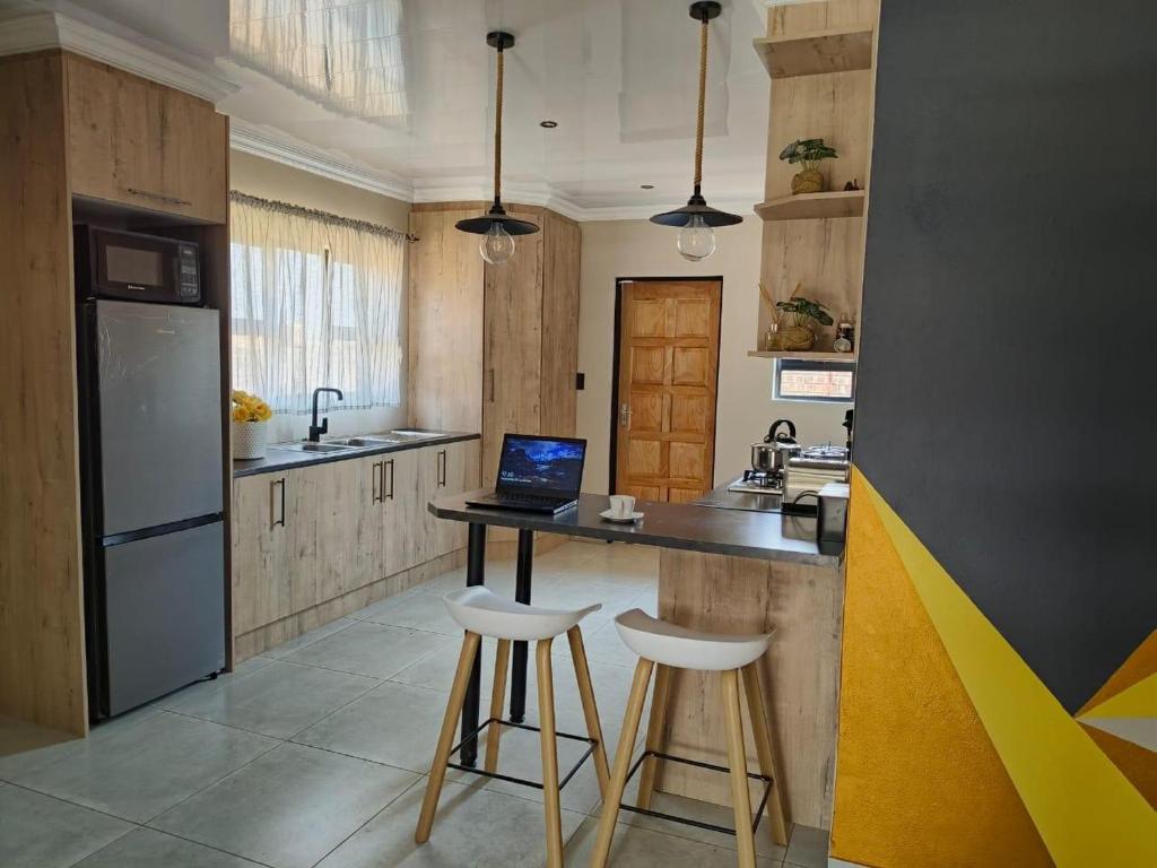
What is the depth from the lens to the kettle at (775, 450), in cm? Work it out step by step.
Opposite edges: (793, 422), (752, 470)
Real span across the view: about 31.5 cm
Apparent span = sqrt((793 - 752)^2 + (470 - 422)^2) = 63 px
Focal length: about 840 px
Distance = focal length * real span / apparent span = 840 * 31.5 / 63 = 420.0 cm
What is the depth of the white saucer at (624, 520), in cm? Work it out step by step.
Opposite edges: (600, 516), (642, 518)
Real span across the view: about 12.7 cm
Apparent span = sqrt((642 - 600)^2 + (518 - 516)^2) = 42 px
Distance = focal length * real span / apparent span = 840 * 12.7 / 42 = 254.0 cm
